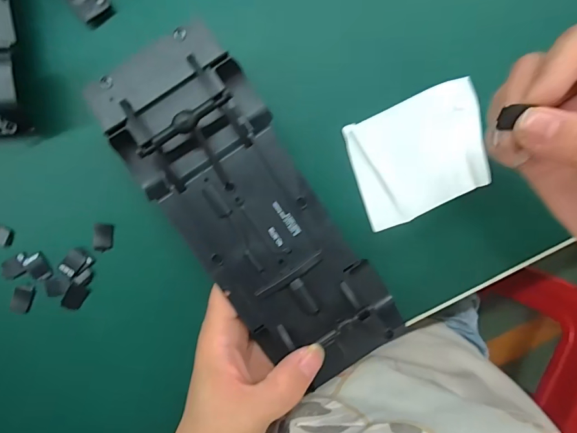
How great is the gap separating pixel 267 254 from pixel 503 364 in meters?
1.070

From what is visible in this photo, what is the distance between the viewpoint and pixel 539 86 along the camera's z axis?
14.9 cm

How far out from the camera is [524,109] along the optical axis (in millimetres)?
149

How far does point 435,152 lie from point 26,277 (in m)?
0.263

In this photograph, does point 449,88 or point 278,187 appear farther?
point 449,88

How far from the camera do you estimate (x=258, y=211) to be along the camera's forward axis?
0.195 metres

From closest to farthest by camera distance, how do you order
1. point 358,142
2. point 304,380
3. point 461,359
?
point 304,380 < point 358,142 < point 461,359

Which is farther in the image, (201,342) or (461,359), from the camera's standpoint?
(461,359)

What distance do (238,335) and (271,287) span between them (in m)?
0.032

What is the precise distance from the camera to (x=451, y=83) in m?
0.237

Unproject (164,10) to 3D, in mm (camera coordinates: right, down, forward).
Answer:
(-74, -123, 229)

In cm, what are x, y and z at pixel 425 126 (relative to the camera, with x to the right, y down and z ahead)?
(8.6, -5.6, 24.0)

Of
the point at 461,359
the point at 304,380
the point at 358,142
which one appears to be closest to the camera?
the point at 304,380

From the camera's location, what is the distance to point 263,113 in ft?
0.667

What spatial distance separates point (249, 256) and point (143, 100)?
0.311 feet

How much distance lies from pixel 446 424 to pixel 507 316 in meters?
0.986

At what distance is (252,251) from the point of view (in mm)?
197

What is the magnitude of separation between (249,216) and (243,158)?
29mm

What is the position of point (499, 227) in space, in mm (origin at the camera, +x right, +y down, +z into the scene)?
(143, 8, 260)

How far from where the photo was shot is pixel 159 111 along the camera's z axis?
0.193 meters

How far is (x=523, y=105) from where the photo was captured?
149mm

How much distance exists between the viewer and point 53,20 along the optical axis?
0.715ft

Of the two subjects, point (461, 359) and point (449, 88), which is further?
point (461, 359)
